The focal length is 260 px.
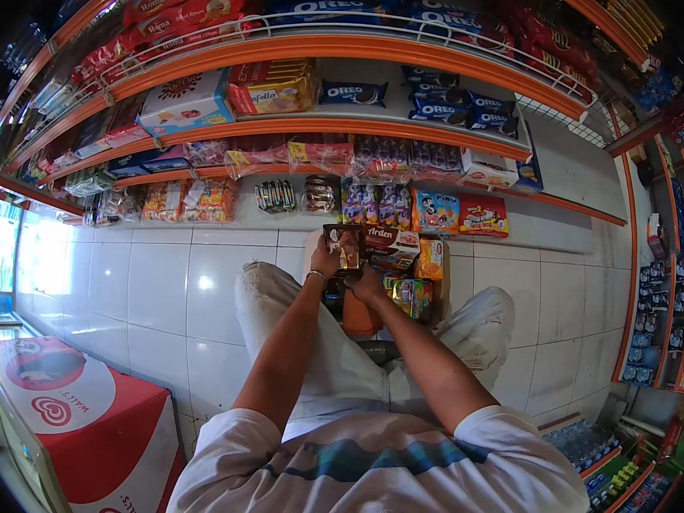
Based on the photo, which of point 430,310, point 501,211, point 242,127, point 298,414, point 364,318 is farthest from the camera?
point 501,211

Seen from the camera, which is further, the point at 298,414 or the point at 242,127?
the point at 242,127

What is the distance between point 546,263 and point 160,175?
1.782 meters

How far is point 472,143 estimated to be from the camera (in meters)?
0.503

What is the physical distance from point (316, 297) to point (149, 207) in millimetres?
842

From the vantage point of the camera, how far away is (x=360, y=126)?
51.2 centimetres

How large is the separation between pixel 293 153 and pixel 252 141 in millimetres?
106

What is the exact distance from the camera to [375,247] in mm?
722

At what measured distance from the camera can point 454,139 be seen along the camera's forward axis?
50.6cm

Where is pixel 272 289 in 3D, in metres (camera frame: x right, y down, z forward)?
(-0.143, 0.068, 0.527)

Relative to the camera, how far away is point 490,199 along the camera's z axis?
85.2cm

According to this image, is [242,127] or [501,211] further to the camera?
[501,211]

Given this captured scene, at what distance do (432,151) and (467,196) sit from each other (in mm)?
336

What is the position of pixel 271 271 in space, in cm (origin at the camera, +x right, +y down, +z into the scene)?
(-15.6, 3.4, 56.6)

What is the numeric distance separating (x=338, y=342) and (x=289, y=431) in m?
0.201

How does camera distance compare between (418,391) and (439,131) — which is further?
(439,131)

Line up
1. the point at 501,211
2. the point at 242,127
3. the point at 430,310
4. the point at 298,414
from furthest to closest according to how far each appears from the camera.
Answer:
1. the point at 501,211
2. the point at 430,310
3. the point at 242,127
4. the point at 298,414

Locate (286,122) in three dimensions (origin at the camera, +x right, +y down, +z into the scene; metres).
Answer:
(-0.113, -0.277, 0.484)

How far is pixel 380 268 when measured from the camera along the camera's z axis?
837 mm

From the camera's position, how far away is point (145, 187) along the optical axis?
2.887ft

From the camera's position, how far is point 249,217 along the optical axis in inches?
36.58

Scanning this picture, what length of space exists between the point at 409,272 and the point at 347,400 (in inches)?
20.00

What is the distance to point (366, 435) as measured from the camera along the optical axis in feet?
0.927
